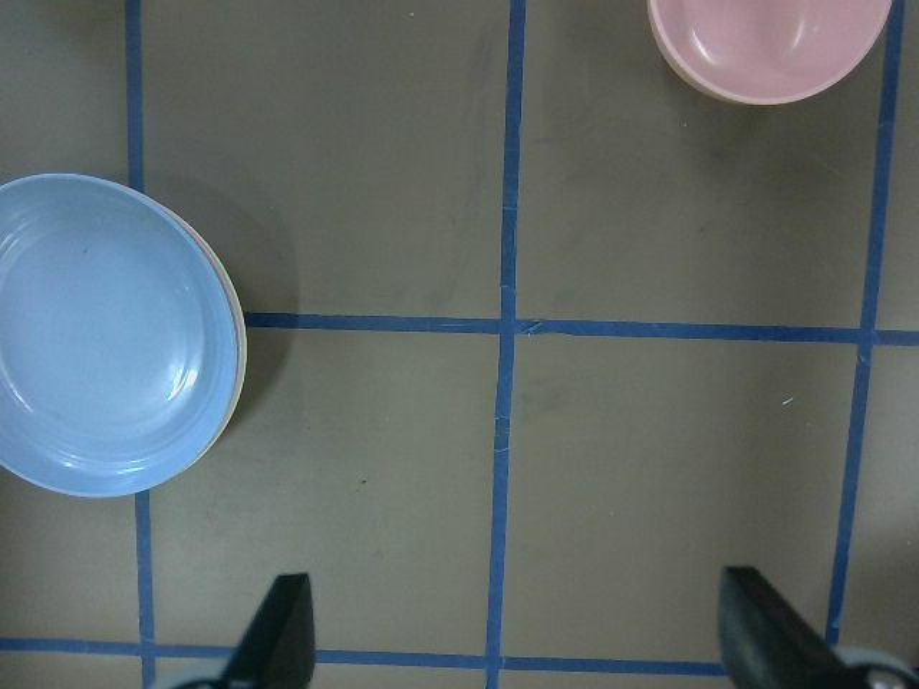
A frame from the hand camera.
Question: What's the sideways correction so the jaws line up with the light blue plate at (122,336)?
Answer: Left 0.237 m

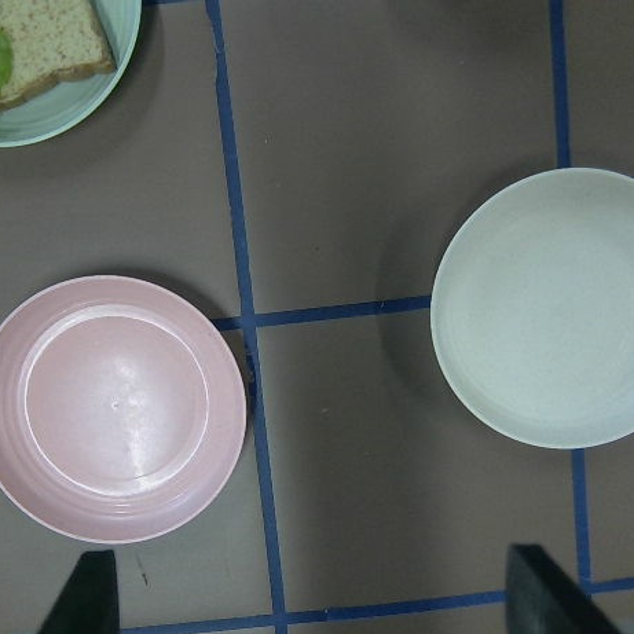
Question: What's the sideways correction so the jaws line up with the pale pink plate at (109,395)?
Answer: Left 0.129 m

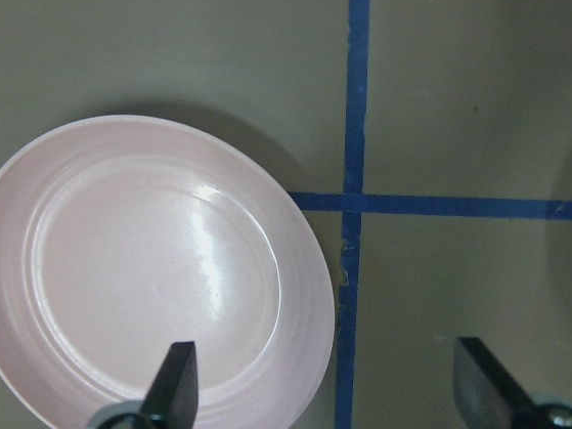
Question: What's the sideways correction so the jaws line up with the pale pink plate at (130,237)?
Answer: Left 0.100 m

